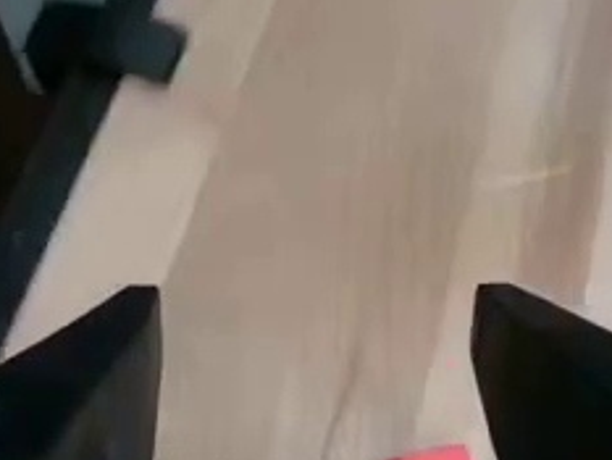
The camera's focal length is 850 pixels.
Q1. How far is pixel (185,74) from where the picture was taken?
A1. 0.322 m

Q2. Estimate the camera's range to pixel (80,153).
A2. 0.306 m

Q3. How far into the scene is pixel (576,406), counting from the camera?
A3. 0.083 m

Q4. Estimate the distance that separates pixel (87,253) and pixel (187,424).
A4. 0.068 m

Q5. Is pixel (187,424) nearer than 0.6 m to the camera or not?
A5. yes

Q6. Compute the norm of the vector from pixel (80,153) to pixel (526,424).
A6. 0.243 m

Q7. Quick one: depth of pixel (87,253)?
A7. 0.293 m

